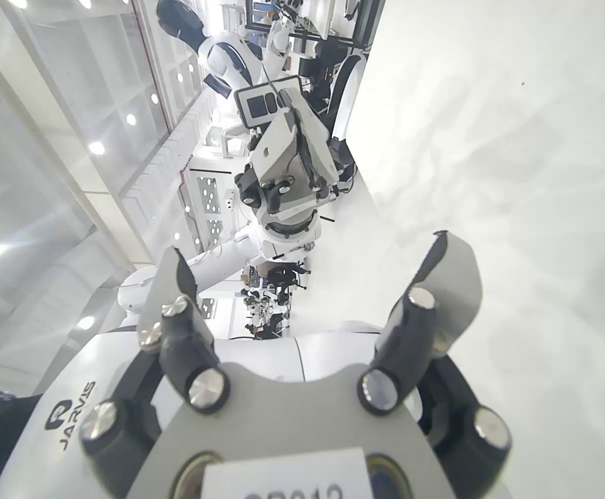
Between the spot at (191, 44) and the spot at (550, 228), the object deeper in the scene is the spot at (191, 44).
In camera coordinates, the spot at (135, 70) has a depth of 4.19 metres.
From the camera's viewpoint, the farther of the spot at (534, 28) and the spot at (121, 117) is the spot at (121, 117).
The camera depth at the spot at (58, 129) is 3.17 metres.
The camera is separated from the spot at (133, 331) by 0.42 metres.
The spot at (550, 228) and the spot at (135, 70) sit about 6.44 metres from each other.
